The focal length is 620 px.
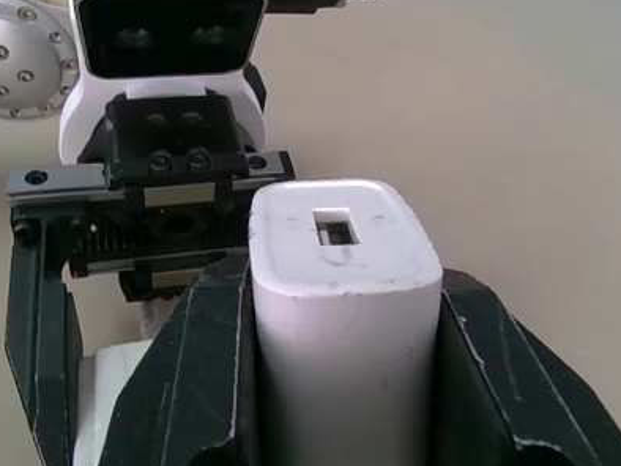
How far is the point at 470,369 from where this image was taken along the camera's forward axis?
68 mm

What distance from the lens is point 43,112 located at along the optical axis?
0.236m

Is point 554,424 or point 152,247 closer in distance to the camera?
point 554,424

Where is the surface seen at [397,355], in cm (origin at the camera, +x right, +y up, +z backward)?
(1.0, -1.4, -7.3)

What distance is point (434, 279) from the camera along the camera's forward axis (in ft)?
0.234

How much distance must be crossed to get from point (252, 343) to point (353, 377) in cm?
1.2

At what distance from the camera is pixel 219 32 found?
151 mm

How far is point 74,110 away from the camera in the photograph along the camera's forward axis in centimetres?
18.2

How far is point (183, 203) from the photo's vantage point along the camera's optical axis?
6.61 inches

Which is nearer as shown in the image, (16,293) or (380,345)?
(380,345)

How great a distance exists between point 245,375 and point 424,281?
0.023 metres

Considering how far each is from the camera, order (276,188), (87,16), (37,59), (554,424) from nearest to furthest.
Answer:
(554,424) < (276,188) < (87,16) < (37,59)

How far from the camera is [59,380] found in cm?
13.3

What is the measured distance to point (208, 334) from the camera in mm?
70

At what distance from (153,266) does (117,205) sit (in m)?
0.022

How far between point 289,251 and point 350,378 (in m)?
0.017

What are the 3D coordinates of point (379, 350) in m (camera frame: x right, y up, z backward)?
(0.008, -0.013, -0.072)

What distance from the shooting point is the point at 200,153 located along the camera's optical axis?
0.166 meters

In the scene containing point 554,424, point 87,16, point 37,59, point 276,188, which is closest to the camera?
point 554,424

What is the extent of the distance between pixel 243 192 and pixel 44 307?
0.059m

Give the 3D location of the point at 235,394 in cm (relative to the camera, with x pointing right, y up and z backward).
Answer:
(-0.8, -1.6, -6.3)

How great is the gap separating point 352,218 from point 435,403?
2.6 centimetres

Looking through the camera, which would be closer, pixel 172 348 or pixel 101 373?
pixel 172 348
